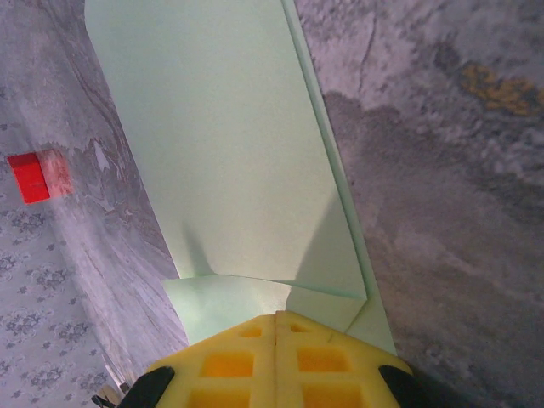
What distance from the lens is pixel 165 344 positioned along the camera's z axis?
21.8 cm

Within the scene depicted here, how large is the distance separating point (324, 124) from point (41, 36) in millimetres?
229

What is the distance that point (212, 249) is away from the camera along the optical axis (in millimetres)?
113

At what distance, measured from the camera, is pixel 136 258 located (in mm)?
201

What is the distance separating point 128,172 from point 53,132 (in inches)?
6.75

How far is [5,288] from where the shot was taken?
23.13 inches

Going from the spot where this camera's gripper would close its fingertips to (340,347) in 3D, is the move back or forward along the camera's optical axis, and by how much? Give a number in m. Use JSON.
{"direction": "back", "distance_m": 0.022}

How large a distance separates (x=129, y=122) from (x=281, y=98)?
0.093 m

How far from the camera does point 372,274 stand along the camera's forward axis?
6.4 cm

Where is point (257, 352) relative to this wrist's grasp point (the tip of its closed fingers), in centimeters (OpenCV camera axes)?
(-0.4, -0.4, -2.4)

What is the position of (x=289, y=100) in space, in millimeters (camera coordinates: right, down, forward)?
(3, -20, 65)

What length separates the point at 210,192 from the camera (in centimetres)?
10.2

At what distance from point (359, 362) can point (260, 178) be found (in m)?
0.045

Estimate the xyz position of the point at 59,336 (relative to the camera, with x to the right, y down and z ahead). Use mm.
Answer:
(-415, 255, 637)

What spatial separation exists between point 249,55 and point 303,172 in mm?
27

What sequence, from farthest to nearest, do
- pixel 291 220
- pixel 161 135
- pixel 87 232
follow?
1. pixel 87 232
2. pixel 161 135
3. pixel 291 220

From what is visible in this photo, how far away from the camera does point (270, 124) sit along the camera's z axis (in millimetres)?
72

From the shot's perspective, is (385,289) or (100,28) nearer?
(385,289)

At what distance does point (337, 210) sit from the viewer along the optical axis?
0.214ft

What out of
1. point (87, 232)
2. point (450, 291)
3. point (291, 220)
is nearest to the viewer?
point (450, 291)

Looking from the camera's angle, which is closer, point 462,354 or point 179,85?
point 462,354

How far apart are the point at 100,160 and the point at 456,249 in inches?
7.60

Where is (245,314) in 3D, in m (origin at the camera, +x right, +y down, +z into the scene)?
(-0.009, 0.037, 0.110)

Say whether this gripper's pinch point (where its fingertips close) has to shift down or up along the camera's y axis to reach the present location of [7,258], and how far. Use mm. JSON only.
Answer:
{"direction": "down", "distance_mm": 62}

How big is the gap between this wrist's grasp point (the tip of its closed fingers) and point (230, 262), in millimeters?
26

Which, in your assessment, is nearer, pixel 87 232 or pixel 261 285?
pixel 261 285

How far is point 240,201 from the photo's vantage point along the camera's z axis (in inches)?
3.58
